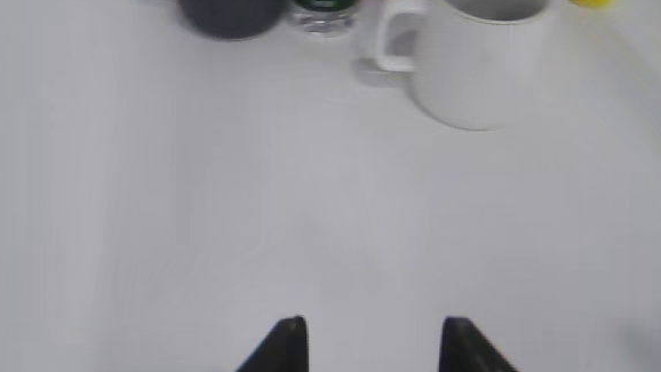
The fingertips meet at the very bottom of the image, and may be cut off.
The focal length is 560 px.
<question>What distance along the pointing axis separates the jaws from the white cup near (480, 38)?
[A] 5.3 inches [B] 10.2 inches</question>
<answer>B</answer>
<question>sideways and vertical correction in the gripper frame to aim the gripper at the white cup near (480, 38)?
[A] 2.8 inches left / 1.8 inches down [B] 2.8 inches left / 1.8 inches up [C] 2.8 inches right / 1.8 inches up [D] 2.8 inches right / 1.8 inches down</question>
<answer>C</answer>
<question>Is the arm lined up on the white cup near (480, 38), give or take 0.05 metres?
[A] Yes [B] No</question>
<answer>B</answer>
